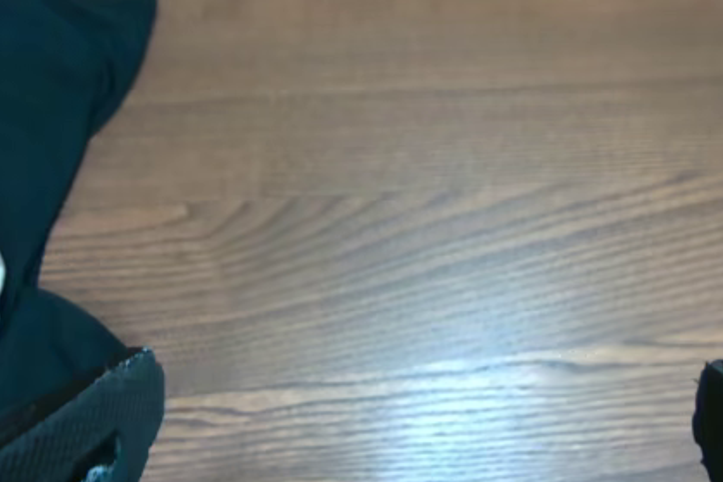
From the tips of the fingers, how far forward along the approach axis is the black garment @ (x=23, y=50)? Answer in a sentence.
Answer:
The approach-axis offset between the TCP and the black garment @ (x=23, y=50) is 320 millimeters.
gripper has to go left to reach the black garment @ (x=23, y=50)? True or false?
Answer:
True.
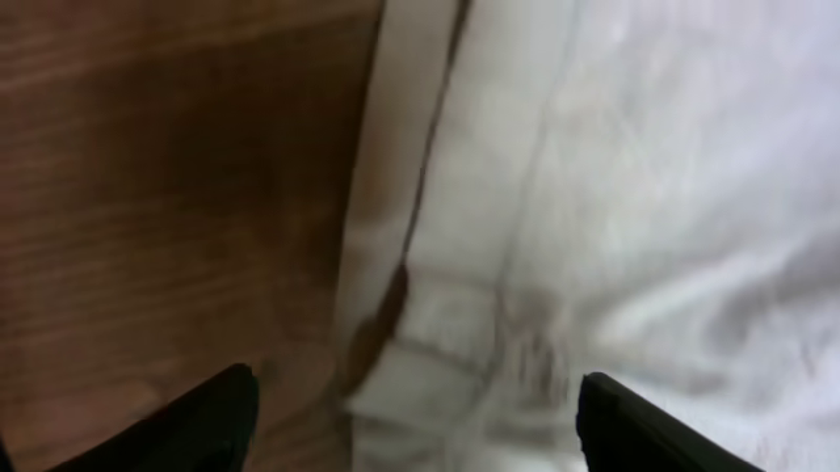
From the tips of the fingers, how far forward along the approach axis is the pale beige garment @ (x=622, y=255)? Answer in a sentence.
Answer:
The approach-axis offset between the TCP and the pale beige garment @ (x=622, y=255) is 45 millimeters.
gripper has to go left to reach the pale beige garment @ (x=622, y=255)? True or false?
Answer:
False.
